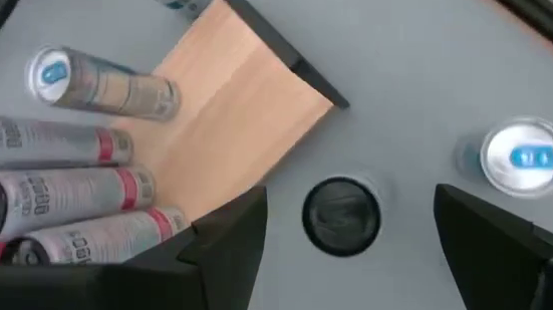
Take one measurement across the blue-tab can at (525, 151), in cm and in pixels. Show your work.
Actual size ≈ 5.2 cm
Opposite edges: (525, 116), (525, 197)
Apparent size = 197 − 116 = 81 px
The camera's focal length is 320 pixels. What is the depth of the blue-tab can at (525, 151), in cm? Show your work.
Depth = focal length × actual size / apparent size = 320 × 5.2 / 81 = 20.5 cm
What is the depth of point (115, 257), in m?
0.282
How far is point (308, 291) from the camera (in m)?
0.377
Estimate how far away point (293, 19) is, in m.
0.401
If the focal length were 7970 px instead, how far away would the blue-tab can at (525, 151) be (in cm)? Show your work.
Depth = focal length × actual size / apparent size = 7970 × 5.2 / 81 = 511.7 cm
